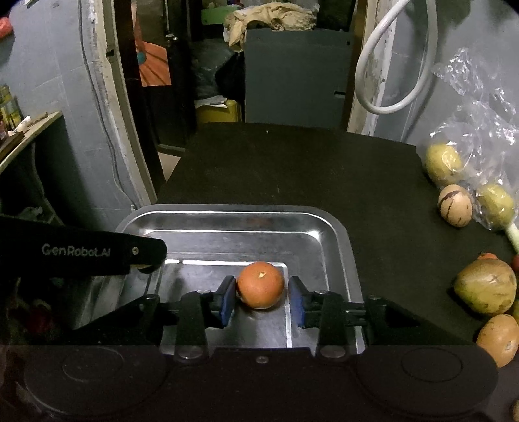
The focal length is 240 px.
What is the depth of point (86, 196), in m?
0.838
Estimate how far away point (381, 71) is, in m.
0.470
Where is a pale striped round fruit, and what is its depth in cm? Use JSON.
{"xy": [455, 209], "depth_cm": 20.9}
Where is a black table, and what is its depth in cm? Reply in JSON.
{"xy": [324, 169], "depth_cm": 28.2}
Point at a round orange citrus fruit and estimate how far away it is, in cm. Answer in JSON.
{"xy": [260, 284], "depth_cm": 15.5}
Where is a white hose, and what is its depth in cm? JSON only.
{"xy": [361, 65], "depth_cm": 36.3}
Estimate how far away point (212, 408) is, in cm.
3.7
